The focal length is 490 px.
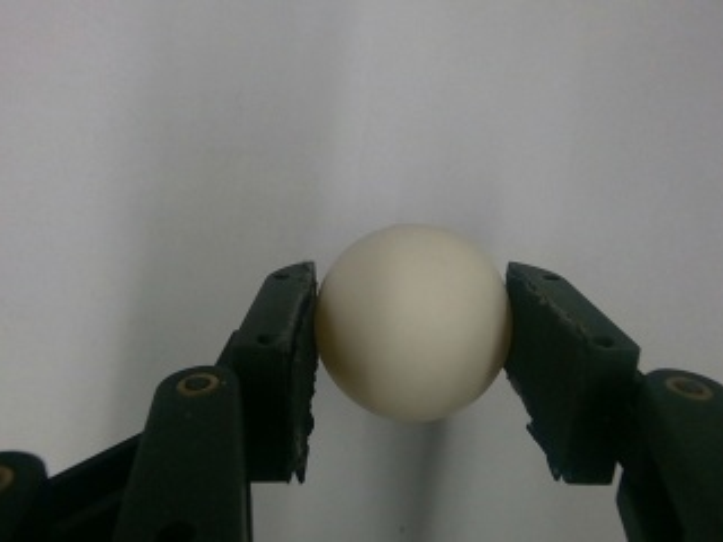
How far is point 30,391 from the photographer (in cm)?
16.4

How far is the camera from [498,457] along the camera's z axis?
142 millimetres

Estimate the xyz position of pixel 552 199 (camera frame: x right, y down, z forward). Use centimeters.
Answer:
(5.6, -2.1, 14.4)

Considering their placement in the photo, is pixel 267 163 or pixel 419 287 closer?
pixel 419 287

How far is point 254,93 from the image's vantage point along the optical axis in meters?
0.159

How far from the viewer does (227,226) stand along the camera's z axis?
0.517 ft

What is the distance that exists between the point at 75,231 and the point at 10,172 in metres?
0.033

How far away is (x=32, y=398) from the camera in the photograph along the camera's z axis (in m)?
0.164

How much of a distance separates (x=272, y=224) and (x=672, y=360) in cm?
12.4

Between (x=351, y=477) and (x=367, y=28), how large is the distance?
139 millimetres

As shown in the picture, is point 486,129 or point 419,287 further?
point 486,129

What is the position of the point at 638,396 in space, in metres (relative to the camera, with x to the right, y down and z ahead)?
(0.036, 0.016, 0.062)

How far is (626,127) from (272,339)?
12.6cm

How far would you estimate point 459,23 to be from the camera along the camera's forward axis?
0.151 metres

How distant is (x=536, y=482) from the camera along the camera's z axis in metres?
0.140

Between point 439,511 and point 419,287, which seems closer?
point 419,287

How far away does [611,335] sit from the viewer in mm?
65

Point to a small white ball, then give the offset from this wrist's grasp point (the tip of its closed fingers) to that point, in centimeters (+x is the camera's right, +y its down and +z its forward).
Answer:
[414, 324], offset (-0.3, 0.1, -3.6)
